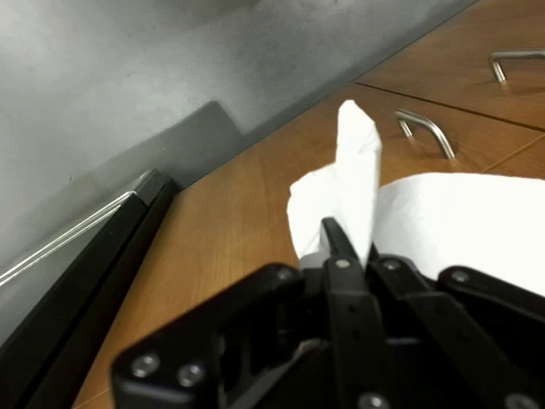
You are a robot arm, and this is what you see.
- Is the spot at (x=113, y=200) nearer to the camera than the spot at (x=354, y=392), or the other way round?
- The closer one is the spot at (x=354, y=392).
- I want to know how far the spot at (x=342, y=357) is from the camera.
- 0.080 metres or so.
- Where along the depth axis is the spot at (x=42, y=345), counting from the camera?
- 0.400 metres, roughly.
